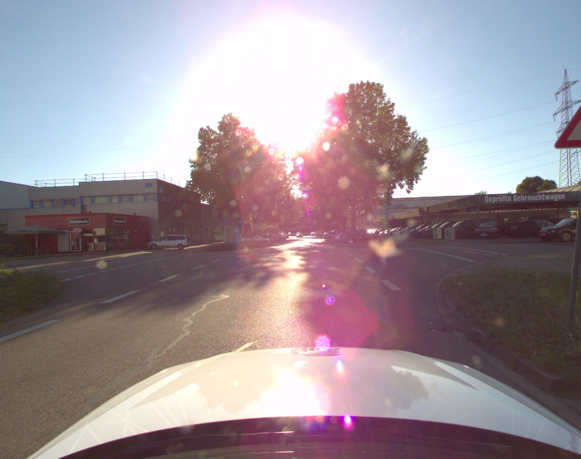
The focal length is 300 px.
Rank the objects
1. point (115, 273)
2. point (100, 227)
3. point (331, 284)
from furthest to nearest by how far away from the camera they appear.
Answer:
point (100, 227) → point (115, 273) → point (331, 284)

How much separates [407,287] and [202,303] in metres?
5.13

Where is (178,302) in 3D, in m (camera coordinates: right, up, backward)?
(-2.65, -1.73, -7.40)

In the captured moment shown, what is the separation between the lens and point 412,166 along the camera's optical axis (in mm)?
36260

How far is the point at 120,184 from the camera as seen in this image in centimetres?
3970

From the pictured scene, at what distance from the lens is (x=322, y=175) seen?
1328 inches

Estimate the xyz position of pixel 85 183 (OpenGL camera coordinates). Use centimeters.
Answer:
(-2559, 575, -3994)

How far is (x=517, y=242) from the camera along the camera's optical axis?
67.6 ft

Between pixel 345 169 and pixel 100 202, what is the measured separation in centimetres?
3277

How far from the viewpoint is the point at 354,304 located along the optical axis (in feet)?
20.9

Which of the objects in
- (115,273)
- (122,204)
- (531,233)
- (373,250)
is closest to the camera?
(115,273)

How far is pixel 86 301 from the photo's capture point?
8.32 meters

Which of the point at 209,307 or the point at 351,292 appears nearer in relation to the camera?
the point at 209,307

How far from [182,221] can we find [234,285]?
40.3 metres

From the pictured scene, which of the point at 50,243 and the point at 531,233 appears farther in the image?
the point at 50,243

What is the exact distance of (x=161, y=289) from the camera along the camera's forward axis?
9343 mm

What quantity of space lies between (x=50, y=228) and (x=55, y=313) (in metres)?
30.5

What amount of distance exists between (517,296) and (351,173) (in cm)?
2980

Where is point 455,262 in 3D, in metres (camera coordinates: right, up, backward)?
(6.94, -1.36, -12.19)

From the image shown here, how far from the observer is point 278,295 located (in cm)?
740

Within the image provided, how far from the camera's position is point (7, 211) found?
142ft

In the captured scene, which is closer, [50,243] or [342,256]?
[342,256]

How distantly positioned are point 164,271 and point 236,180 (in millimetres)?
28247
